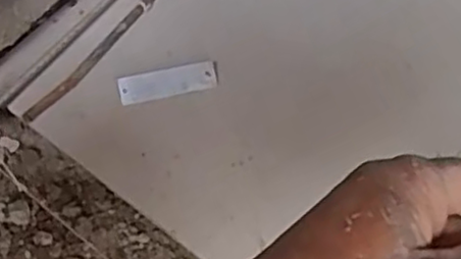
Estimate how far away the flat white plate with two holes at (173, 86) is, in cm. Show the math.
Edges: (118, 93), (217, 73)
Actual span ≈ 10.0 cm
Span in the image = sqrt((217 - 118)^2 + (93 - 73)^2) = 101 px
Focal length ≈ 700 px
Distance from the camera = focal length * actual span / span in the image = 700 * 10.0 / 101 = 69.3 cm
